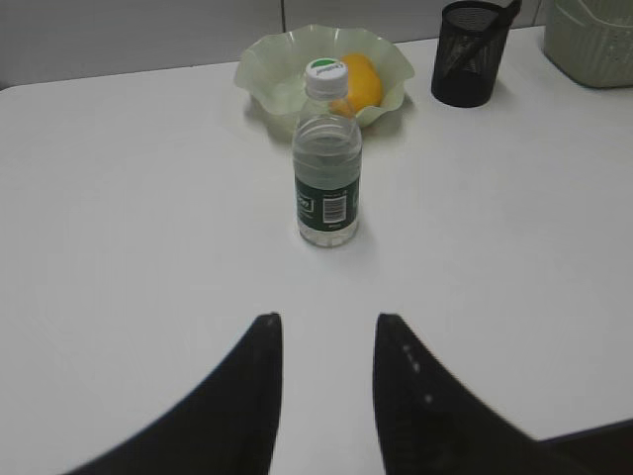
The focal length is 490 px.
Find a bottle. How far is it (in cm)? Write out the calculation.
Pixel: (326, 141)
Endpoints: (293, 152), (360, 152)
Span in pixels = 360 - 293 = 67 px
Real span ≈ 5.4 cm
Depth = focal length · real span / span in pixels = 490 · 5.4 / 67 = 39.5 cm
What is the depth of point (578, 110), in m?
0.608
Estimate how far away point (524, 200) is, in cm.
49.7
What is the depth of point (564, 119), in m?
0.595
